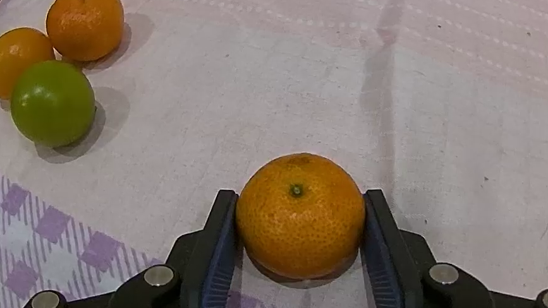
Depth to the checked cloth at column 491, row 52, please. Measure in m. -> ~0.173 m
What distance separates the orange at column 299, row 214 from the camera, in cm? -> ~10.0 cm
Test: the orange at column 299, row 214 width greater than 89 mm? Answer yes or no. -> no
